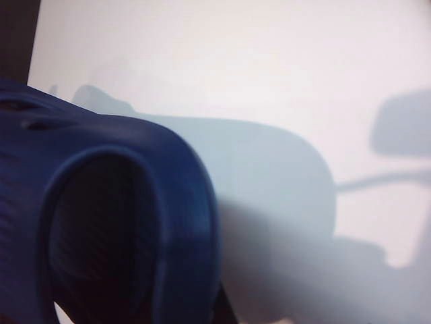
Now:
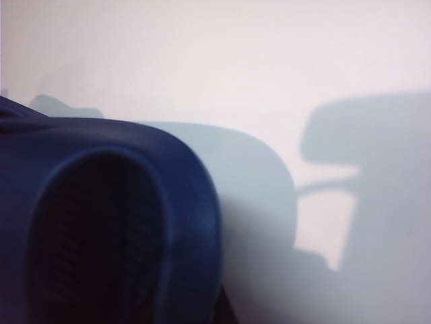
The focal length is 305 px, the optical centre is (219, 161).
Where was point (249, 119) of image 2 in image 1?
[248, 108]
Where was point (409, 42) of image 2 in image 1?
[366, 44]
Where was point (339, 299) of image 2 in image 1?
[308, 247]
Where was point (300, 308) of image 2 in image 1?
[281, 256]
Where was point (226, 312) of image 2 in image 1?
on the gripper
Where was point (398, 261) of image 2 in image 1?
[350, 216]
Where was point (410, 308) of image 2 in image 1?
[358, 251]
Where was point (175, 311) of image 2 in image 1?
on the gripper
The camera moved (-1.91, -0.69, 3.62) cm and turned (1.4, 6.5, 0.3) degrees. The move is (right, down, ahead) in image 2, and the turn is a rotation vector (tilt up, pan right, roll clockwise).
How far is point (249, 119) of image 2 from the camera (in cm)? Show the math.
Match in image 1: (248, 108)
Lens distortion: small
With the camera's turn undone = (248, 108) rotated by (-1.4, -6.5, -0.3) degrees = (213, 116)
Shift in x = 213 - 249 = -36 px
Pixels from centre = 213 - 219 = -6 px
Depth = (focal length * move right - pixels from centre * move ahead) / shift = (305 * (-1.91) - (-6) * 3.62) / (-36) = (-582.55 - (-21.72)) / (-36) = -560.83 / (-36) = 15.6 cm
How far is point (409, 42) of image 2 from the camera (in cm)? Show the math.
Match in image 1: (366, 44)
Lens distortion: small
With the camera's turn undone = (366, 44) rotated by (-1.4, -6.5, -0.3) degrees = (324, 57)
Shift in x = 324 - 409 = -85 px
Pixels from centre = 324 - 219 = 105 px
Depth = (focal length * move right - pixels from centre * move ahead) / shift = (305 * (-1.91) - 105 * 3.62) / (-85) = (-582.55 - 380.1) / (-85) = -962.65 / (-85) = 11.3 cm
